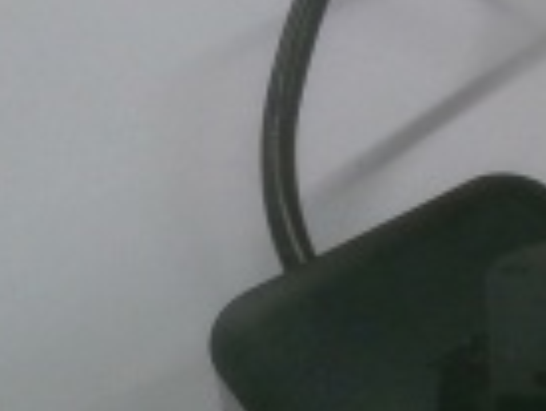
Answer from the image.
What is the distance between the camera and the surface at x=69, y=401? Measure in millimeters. ~179 millimeters
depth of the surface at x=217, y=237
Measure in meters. ~0.207 meters
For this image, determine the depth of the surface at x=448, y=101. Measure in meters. ~0.237 meters
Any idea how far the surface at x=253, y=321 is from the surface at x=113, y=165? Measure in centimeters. ~11.9 centimeters
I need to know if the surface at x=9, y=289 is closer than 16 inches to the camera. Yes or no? yes
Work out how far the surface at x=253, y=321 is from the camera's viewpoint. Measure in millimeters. ~117 millimeters
